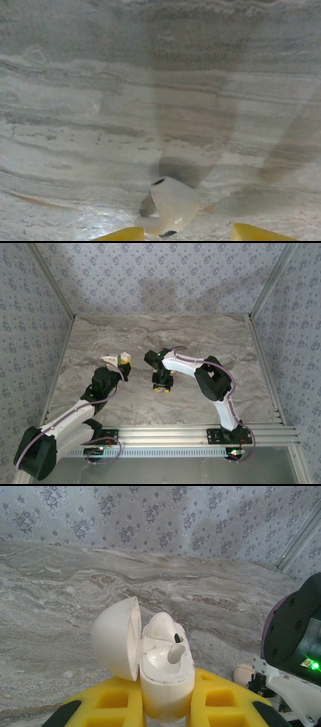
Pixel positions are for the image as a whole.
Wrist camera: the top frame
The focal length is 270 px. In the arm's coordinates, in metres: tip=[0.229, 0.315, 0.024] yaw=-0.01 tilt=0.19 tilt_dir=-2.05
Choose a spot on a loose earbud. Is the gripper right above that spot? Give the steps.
Loose earbud: at (172, 206)
Where the gripper would land: (189, 215)
Error right in the image ≈ -0.004 m
Error up in the image ≈ 0.017 m
Image right, in the arm's axes = (cos(yaw), sin(yaw)) = (cos(-0.01), sin(-0.01)) = (1.000, -0.010)
Image up, in the arm's axes = (-sin(yaw), cos(yaw)) = (0.010, 1.000)
Move = error right * image right + error up * image up = -0.004 * (1.000, -0.010) + 0.017 * (0.010, 1.000) = (-0.004, 0.017) m
Goal = tip + move = (0.229, 0.315) + (-0.004, 0.017) = (0.225, 0.332) m
Length of the move = sqrt((-0.004)^2 + 0.017^2) = 0.017 m
Lined up (within 0.02 m)? 0.017 < 0.02, so yes
